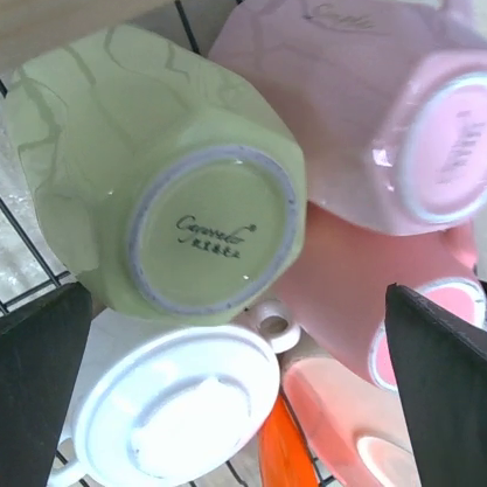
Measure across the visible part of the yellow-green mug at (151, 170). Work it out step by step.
Physical span ≈ 6.8 cm
Edge pixels: (56, 254), (249, 85)
Span in pixels = √((249 − 56)² + (254 − 85)²) = 257 px
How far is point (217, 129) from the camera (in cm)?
11.8
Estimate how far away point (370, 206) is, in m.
0.15
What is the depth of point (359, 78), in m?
0.14
